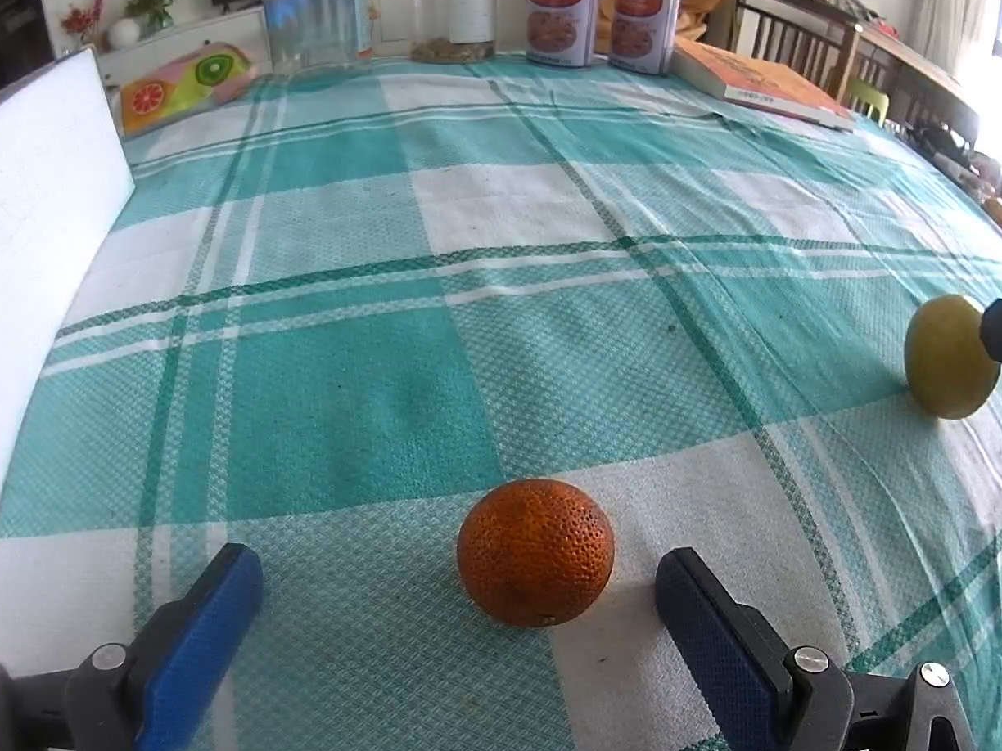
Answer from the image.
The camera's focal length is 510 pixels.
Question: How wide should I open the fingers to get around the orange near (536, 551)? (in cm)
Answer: 3.2 centimetres

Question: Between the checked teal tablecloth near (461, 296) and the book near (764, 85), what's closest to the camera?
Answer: The checked teal tablecloth

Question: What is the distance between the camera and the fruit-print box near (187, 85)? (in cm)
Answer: 30.5 centimetres

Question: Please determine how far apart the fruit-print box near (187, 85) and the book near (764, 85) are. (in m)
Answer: 0.527 metres

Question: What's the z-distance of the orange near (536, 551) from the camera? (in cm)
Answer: 9.1 centimetres

